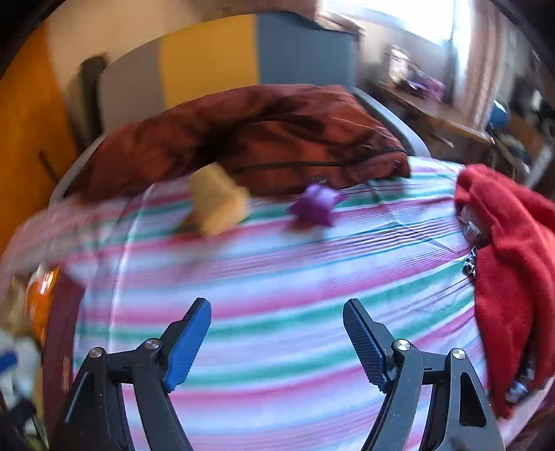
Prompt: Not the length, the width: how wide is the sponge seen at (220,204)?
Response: 5.7 cm or so.

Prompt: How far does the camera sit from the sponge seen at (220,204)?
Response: Estimated at 21.5 cm.

